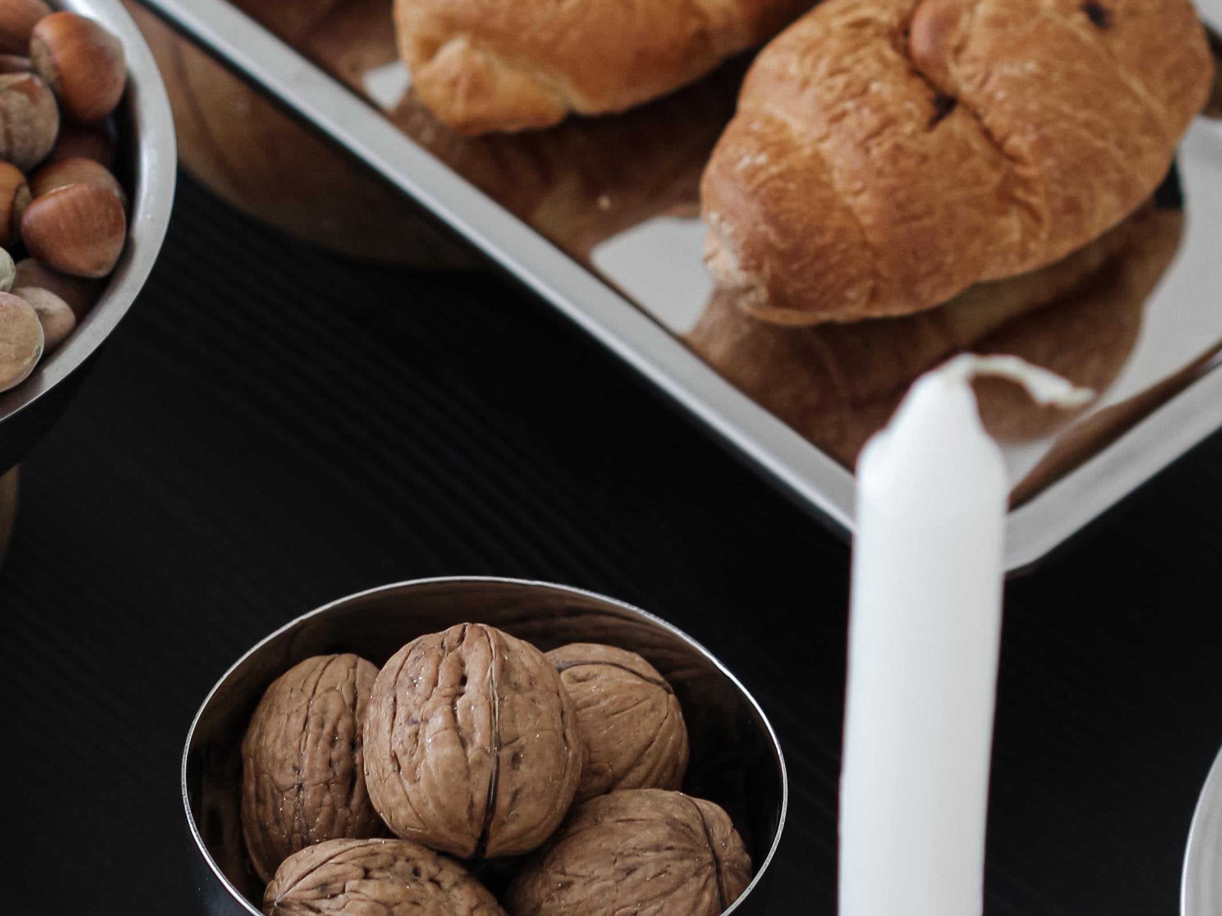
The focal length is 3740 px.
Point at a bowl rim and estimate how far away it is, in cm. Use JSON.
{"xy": [483, 581], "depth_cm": 57.1}
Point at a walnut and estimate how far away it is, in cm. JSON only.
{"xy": [395, 911], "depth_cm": 53.2}
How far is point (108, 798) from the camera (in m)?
0.637
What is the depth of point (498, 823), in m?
0.540
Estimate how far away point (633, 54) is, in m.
0.687
